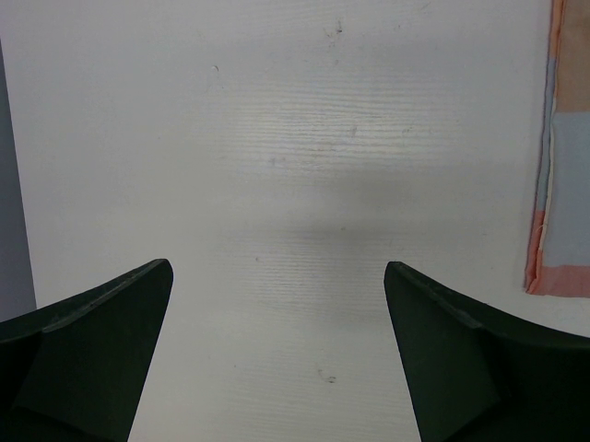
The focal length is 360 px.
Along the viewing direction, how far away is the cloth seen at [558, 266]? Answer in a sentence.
In camera coordinates, the cloth seen at [558, 266] has a depth of 10 inches.

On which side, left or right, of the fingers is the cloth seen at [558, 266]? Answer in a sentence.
Measured against the claw, the cloth seen at [558, 266] lies right.

